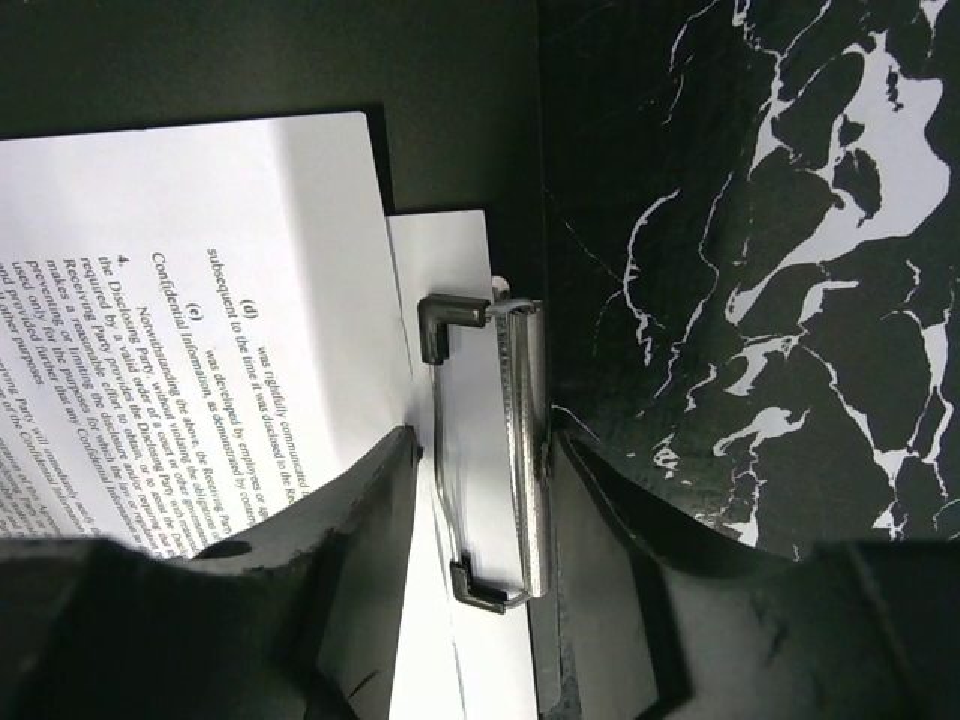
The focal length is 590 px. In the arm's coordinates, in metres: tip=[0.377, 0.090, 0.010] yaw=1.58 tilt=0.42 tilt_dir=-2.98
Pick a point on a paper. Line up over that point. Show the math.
Paper: at (204, 360)
Going straight down, the gripper lands at: (479, 442)
Gap right in the image ≈ -0.067 m
Gap up in the image ≈ 0.022 m
Image right, in the arm's axes = (cos(yaw), sin(yaw)) = (cos(1.58), sin(1.58)) = (-0.009, 1.000)
Image up, in the arm's axes = (-sin(yaw), cos(yaw)) = (-1.000, -0.009)
Move = gap right · image right + gap up · image up = -0.067 · (-0.009, 1.000) + 0.022 · (-1.000, -0.009) = (-0.021, -0.067) m
Target = tip + move = (0.377, 0.090) + (-0.021, -0.067) = (0.356, 0.023) m
Length of the move = √((-0.021)² + (-0.067)²) = 0.070 m
Lined up already (within 0.02 m)? 0.070 ≥ 0.02, so no
